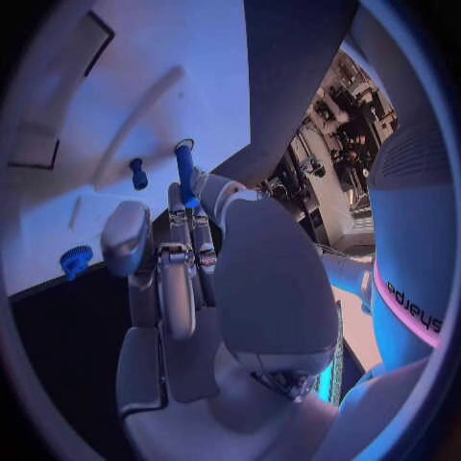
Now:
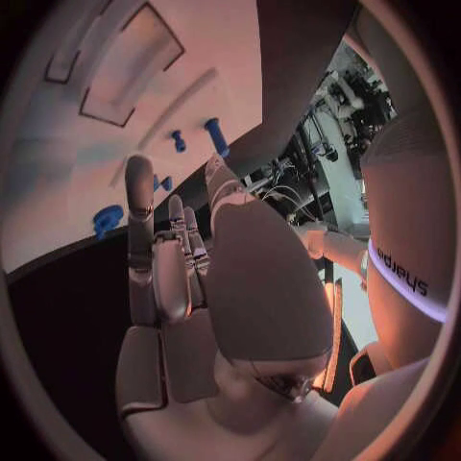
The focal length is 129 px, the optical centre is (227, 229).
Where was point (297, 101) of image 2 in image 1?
[290, 116]
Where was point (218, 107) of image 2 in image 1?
[190, 122]
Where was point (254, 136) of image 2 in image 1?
[241, 159]
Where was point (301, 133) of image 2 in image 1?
[290, 151]
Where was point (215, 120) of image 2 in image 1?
[188, 142]
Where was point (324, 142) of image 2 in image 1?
[311, 159]
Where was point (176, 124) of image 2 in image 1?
[132, 150]
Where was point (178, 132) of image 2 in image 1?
[137, 160]
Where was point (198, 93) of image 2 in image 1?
[157, 104]
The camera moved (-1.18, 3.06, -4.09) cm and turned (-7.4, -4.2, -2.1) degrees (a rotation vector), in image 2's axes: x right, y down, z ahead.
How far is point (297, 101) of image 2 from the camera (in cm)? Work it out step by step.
Match in image 1: (290, 116)
Lens distortion: too large to triangulate
Estimated depth: about 19.6 cm
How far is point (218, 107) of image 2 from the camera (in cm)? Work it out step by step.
Match in image 1: (190, 122)
Lens distortion: too large to triangulate
Estimated depth: about 13.2 cm
